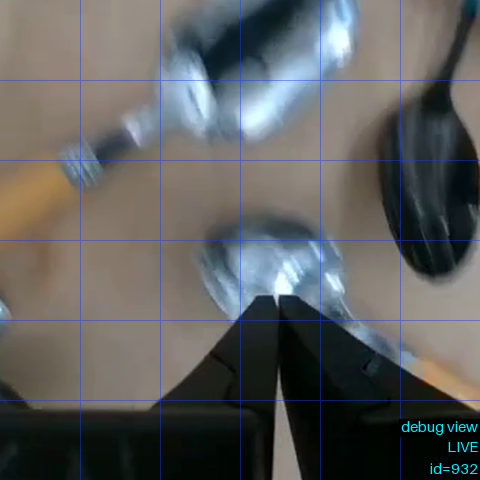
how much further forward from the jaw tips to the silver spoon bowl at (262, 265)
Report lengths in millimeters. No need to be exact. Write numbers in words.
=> Thirty-one millimetres.
